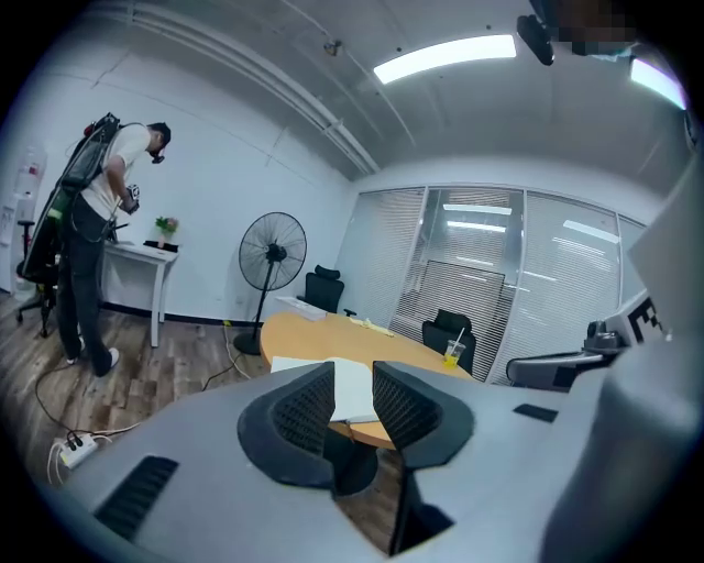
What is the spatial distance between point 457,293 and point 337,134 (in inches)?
93.02

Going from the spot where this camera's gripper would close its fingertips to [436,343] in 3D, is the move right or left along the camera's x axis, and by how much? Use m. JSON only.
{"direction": "right", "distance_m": 0.621}

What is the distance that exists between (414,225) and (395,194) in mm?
602

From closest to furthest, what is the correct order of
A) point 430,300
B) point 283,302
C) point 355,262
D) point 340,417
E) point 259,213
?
point 340,417 → point 283,302 → point 430,300 → point 259,213 → point 355,262

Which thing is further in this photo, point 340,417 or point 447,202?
point 447,202

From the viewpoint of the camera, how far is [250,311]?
188.9cm

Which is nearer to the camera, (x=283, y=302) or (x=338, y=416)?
(x=338, y=416)

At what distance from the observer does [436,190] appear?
5.609 feet

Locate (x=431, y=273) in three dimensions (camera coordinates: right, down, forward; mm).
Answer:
(807, -72, 1602)

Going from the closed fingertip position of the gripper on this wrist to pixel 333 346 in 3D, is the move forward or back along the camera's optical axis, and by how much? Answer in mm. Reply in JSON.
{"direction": "forward", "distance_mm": 484}

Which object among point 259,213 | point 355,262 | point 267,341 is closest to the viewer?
point 267,341

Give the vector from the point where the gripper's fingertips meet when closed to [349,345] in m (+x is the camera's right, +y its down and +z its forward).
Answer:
(-0.022, 0.215, 0.542)

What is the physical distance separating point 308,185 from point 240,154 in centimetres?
96.2

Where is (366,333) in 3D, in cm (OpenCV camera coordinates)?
(7.9, 30.1, 90.5)

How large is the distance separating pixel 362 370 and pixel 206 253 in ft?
6.279

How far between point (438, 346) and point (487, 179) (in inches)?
70.20

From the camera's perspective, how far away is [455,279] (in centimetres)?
144.5

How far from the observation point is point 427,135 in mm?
1851

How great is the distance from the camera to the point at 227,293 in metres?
1.651

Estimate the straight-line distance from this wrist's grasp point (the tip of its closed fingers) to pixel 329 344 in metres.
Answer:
0.533

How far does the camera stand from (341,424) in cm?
25.1

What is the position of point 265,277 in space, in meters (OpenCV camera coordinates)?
(-0.859, -0.026, 1.528)

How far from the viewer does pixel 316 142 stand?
197.8cm

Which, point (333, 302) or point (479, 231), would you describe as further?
point (333, 302)

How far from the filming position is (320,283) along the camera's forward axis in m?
2.045

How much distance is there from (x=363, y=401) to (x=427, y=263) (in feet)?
5.245

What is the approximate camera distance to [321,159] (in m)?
2.134
